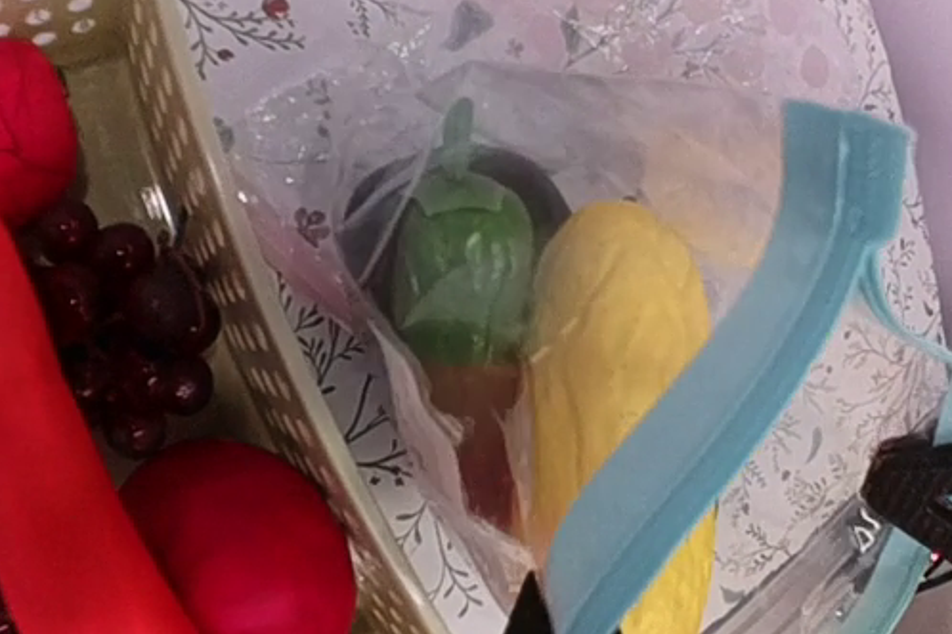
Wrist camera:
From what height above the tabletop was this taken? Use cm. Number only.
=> 24.7
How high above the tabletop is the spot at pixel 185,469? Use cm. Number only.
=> 5.7
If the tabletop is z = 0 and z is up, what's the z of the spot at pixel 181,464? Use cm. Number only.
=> 5.5
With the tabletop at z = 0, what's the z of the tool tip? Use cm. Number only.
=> 16.6
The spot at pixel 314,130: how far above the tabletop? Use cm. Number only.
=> 0.0
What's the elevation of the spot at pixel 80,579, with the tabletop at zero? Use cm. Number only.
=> 10.2
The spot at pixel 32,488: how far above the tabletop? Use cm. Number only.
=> 10.1
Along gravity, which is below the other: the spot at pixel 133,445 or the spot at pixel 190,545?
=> spot at pixel 133,445
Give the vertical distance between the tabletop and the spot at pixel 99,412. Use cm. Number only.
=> 4.0
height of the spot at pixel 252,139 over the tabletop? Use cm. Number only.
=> 0.0
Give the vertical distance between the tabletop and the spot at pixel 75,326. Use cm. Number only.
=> 6.4
